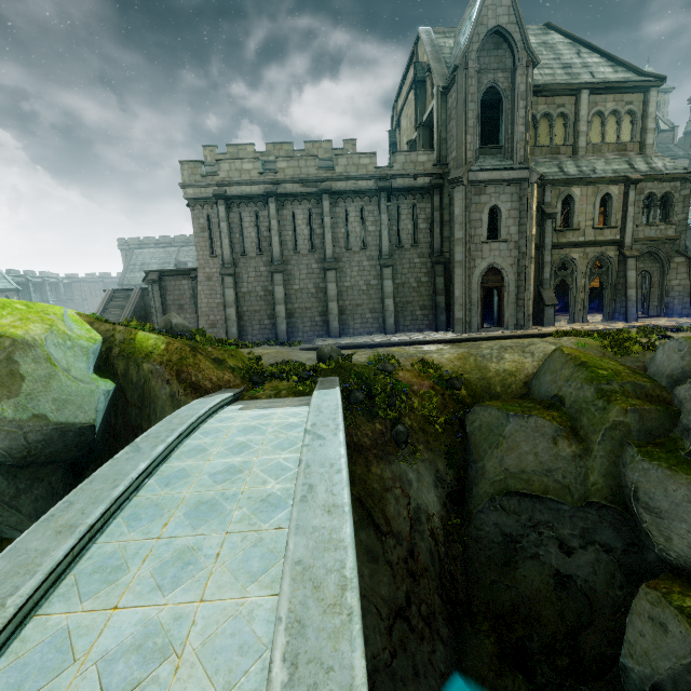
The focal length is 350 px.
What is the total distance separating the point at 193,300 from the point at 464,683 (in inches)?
1129

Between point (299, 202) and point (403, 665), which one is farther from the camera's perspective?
point (299, 202)

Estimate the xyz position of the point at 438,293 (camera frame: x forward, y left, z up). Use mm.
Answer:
(21359, -5774, 3237)

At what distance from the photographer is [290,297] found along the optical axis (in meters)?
21.6

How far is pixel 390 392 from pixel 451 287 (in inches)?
439

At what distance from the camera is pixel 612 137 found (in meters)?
23.7

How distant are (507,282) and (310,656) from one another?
2070 centimetres

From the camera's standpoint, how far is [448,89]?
64.5 feet

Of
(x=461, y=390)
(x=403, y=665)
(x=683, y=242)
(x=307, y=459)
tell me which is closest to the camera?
(x=307, y=459)

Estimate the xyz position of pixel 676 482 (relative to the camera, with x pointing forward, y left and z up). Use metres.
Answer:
(7.71, -7.39, -3.05)

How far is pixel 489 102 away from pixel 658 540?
76.1ft

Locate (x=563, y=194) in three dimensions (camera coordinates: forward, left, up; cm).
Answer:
(2017, -1270, 879)

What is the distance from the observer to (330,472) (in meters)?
4.93

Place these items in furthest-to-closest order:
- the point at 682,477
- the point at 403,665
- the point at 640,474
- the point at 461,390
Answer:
the point at 461,390 > the point at 403,665 > the point at 640,474 > the point at 682,477

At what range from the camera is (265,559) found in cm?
392

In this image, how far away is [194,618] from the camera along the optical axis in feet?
10.9

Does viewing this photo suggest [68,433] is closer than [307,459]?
No

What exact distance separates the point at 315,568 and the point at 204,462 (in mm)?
3449

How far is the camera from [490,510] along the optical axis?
11.0 m

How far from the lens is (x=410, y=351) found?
16.8m

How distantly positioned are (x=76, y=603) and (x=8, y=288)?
70.9m

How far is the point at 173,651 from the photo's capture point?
120 inches
